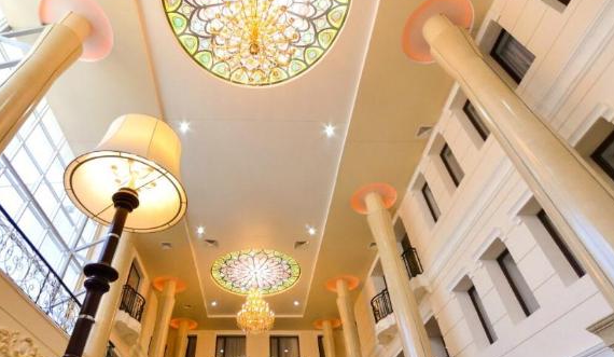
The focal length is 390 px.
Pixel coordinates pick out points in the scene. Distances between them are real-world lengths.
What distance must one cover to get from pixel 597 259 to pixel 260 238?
7.07 m

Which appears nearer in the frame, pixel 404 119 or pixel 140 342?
pixel 404 119

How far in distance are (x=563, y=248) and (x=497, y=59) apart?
2544mm

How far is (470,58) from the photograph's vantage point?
4578 mm

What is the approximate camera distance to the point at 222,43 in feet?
17.1

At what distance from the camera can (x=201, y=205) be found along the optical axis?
803 centimetres

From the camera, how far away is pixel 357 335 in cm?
1003

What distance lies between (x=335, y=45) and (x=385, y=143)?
202cm

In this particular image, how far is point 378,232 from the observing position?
7.30 m

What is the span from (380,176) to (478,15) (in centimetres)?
307

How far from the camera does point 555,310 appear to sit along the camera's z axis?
4276 mm

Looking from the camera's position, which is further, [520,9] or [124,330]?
[124,330]

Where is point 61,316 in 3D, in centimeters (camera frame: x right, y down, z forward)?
(-353, 197, 503)

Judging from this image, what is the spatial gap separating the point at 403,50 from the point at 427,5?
1.97 ft

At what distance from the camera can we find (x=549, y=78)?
434 cm

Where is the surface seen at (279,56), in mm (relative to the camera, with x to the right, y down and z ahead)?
(-436, -1653, 5441)

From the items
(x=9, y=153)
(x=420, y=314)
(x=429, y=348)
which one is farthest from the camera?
(x=420, y=314)

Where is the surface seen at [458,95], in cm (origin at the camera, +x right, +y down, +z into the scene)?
(221, -123, 633)

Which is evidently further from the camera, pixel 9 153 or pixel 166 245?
pixel 166 245

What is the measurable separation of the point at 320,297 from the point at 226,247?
3.41m

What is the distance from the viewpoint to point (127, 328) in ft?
23.7

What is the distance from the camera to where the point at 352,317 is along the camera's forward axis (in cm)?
1014

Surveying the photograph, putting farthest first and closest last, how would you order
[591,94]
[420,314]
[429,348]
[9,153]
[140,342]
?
[140,342] → [420,314] → [429,348] → [9,153] → [591,94]
